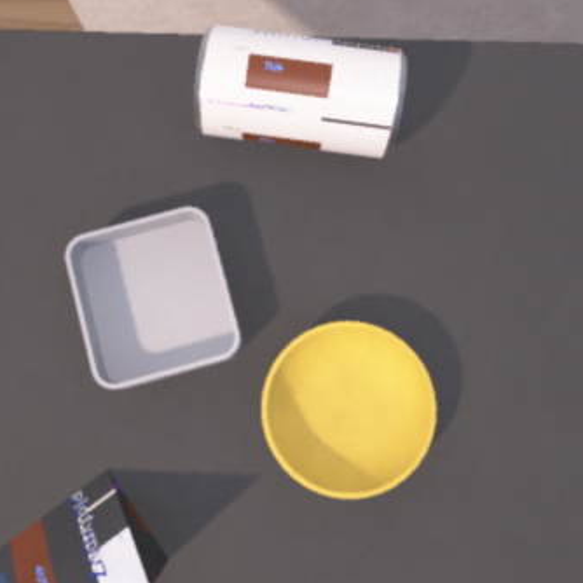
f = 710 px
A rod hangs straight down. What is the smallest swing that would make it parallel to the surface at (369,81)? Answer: 88°.
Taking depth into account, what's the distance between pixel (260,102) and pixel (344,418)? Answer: 19.9 centimeters.
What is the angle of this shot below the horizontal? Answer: 83°.
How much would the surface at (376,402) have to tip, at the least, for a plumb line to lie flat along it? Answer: 90°.
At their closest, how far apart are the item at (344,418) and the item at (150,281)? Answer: 2.4 centimeters.
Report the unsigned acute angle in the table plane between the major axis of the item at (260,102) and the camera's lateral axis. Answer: 8°.
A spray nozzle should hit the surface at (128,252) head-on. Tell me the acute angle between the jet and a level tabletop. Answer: 90°.
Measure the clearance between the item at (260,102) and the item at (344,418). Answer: 10.4 centimeters.
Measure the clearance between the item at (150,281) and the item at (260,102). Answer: 4.7 centimeters.
